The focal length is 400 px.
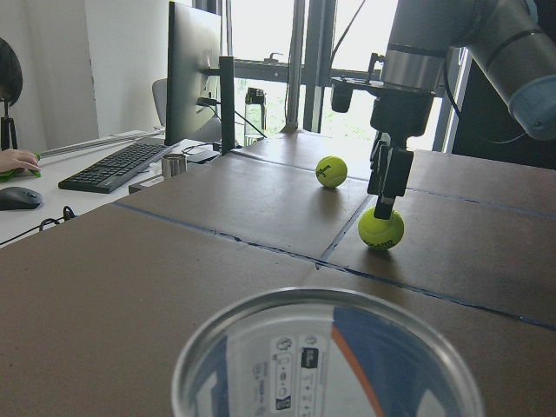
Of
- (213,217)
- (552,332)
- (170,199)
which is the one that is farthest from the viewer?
(170,199)

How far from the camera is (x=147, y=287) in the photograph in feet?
1.637

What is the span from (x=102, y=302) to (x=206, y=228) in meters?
0.225

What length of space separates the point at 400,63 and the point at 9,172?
104.4cm

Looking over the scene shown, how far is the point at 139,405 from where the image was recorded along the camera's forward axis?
0.341 metres

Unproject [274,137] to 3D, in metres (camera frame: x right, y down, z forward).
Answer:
(-0.012, -0.227, 1.264)

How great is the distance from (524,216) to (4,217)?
1069 mm

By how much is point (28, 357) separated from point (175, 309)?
0.147 meters

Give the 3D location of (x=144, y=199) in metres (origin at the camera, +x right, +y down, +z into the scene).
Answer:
(-0.248, -0.020, 0.752)

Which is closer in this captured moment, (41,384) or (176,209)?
(41,384)

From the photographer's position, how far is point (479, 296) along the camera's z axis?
20.55 inches

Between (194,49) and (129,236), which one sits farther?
(194,49)

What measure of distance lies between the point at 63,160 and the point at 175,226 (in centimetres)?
78.2

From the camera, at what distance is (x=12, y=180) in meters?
1.062

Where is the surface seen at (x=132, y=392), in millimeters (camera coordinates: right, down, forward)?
(-128, 160, 353)

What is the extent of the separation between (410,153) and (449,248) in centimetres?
22.0

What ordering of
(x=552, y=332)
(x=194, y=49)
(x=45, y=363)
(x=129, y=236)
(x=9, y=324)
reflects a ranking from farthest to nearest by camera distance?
(x=194, y=49) → (x=129, y=236) → (x=552, y=332) → (x=9, y=324) → (x=45, y=363)

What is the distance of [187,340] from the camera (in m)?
0.416

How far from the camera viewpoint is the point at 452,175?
1007 millimetres

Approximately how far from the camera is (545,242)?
26.89 inches

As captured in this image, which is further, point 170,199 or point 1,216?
point 1,216

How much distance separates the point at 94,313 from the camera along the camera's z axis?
448 mm

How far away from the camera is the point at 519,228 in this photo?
73.4cm
